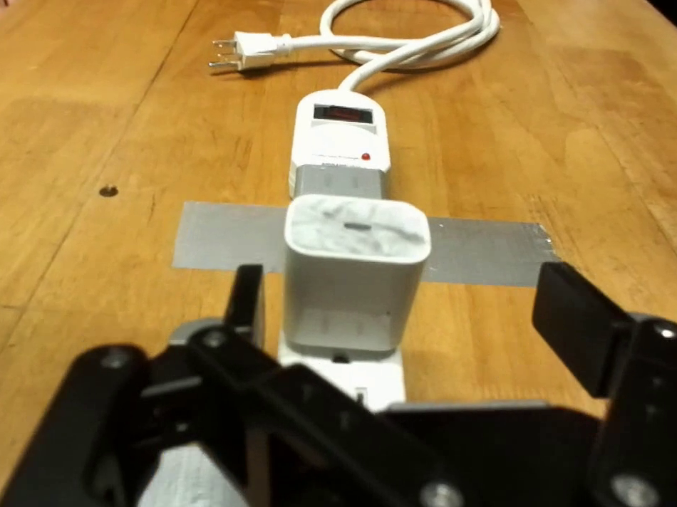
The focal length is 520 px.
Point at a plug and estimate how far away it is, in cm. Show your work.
Position in the image: (249, 52)
Opposite edges: (248, 68), (250, 33)
Size in pixels = √((250 - 248)² + (68 - 33)²) = 35 px
Actual size ≈ 2.4 cm
Distance = focal length × actual size / size in pixels = 520 × 2.4 / 35 = 35.7 cm
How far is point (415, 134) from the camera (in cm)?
34.6
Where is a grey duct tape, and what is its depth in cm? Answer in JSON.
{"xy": [486, 251], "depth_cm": 27.0}
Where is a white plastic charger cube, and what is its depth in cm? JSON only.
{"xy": [378, 241], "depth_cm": 16.7}
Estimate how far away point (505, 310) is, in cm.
24.2
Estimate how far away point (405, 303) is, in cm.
17.4
